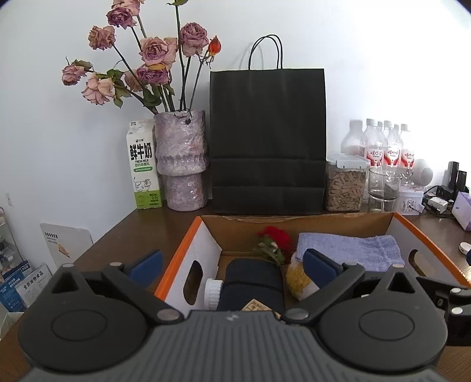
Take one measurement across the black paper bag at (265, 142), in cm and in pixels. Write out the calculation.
True size ≈ 25.5 cm
Opposite edges: (208, 142), (326, 142)
Size in pixels = 326 - 208 = 118 px
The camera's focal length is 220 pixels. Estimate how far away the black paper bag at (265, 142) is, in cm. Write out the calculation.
Depth = focal length × true size / size in pixels = 220 × 25.5 / 118 = 47.5 cm
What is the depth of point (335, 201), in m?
0.477
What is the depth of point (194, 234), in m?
0.288
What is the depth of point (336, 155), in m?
0.497
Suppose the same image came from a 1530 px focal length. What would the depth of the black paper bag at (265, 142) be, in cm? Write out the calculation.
Depth = focal length × true size / size in pixels = 1530 × 25.5 / 118 = 330.6 cm
